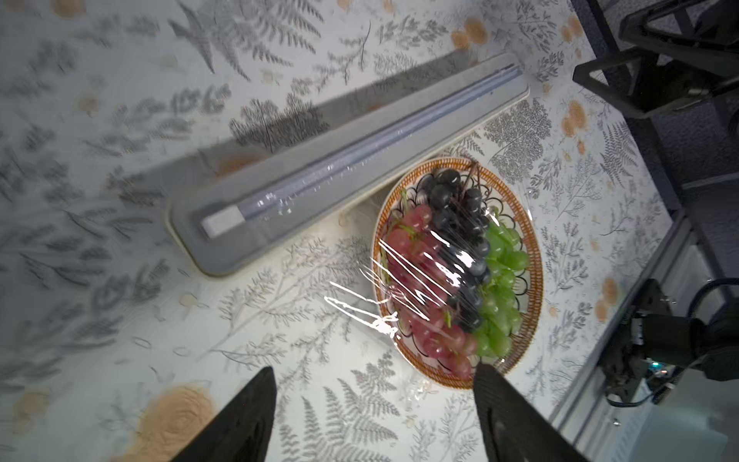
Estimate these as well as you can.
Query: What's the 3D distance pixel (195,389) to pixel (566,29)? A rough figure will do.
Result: 27 in
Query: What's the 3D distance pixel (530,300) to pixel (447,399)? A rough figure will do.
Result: 5 in
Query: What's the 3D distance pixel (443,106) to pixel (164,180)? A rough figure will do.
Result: 9 in
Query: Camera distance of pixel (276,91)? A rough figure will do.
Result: 9 in
